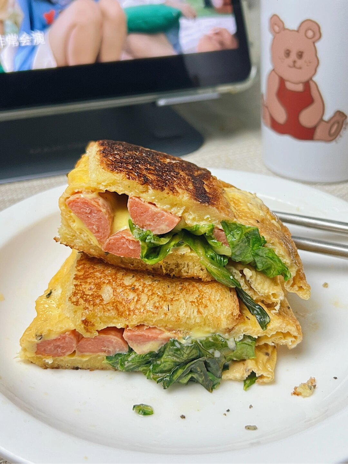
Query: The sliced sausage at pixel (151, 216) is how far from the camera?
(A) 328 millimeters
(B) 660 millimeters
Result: A
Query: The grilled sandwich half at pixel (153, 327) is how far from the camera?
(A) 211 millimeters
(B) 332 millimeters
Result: B
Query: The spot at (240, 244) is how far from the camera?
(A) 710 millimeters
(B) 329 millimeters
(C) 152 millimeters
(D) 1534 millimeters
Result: B
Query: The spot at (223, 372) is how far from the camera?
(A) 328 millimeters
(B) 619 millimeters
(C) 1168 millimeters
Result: A
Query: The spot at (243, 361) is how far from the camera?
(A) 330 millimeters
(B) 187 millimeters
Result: A
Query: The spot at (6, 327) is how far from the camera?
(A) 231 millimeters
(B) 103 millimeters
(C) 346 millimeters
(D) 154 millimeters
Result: C
